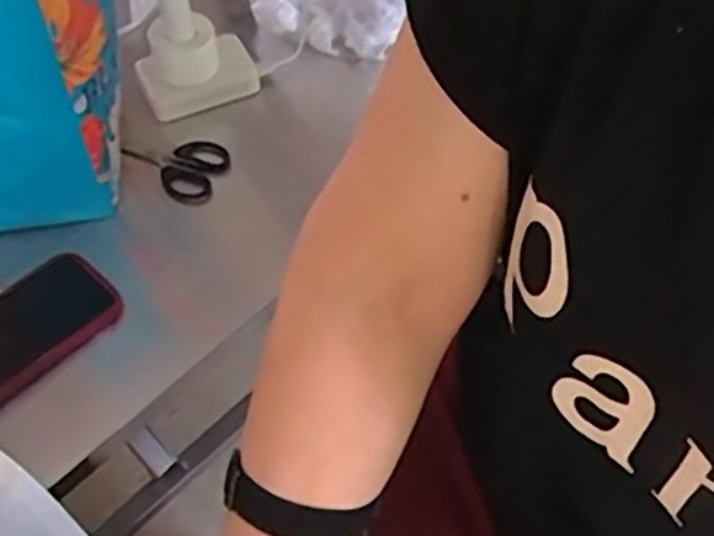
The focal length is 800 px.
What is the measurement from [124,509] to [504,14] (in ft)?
2.386

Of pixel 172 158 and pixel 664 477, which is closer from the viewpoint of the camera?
pixel 664 477

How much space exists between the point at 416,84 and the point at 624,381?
5.38 inches

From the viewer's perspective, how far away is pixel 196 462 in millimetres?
884

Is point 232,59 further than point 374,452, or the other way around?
point 232,59

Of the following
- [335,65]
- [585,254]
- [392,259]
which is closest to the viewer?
[585,254]

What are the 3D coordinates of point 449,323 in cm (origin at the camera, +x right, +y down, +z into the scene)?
(4.5, 2.7, 38.3)

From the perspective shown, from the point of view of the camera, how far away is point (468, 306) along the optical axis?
0.381 meters

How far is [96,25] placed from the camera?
0.659m

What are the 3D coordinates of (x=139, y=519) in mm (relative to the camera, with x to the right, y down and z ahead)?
(-229, 267, 853)

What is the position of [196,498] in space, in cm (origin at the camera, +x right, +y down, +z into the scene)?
(-20.6, 29.8, 103.8)

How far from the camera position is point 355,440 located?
14.72 inches

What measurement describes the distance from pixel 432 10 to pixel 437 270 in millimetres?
108

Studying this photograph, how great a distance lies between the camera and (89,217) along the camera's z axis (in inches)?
30.19

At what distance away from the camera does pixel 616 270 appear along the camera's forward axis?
0.852ft

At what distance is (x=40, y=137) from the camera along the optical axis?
68.1 cm

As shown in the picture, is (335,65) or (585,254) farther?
(335,65)

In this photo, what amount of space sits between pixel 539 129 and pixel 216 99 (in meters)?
0.619

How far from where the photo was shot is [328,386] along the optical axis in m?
0.362

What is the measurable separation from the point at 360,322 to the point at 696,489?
15.3 centimetres

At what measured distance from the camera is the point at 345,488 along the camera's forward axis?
0.380 meters

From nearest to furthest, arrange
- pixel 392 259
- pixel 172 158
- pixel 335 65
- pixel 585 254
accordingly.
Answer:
pixel 585 254
pixel 392 259
pixel 172 158
pixel 335 65

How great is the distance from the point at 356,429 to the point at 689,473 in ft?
0.495
